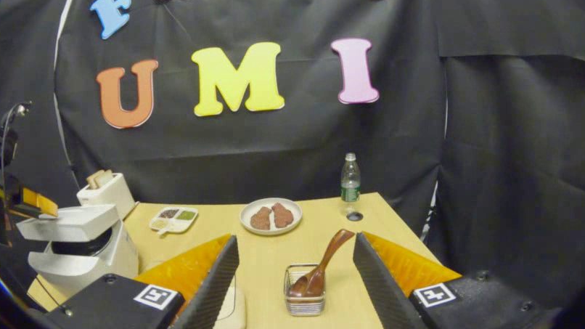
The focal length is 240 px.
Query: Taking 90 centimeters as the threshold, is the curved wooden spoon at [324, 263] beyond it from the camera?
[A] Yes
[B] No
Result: [B]
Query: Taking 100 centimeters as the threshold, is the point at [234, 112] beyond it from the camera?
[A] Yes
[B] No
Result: [B]
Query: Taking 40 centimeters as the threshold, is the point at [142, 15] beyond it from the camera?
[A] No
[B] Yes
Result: [B]
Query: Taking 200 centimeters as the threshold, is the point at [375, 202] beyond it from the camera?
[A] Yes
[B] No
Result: [B]
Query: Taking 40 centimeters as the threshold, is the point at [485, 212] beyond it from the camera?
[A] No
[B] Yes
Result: [B]
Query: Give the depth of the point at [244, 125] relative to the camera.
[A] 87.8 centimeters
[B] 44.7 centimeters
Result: [A]
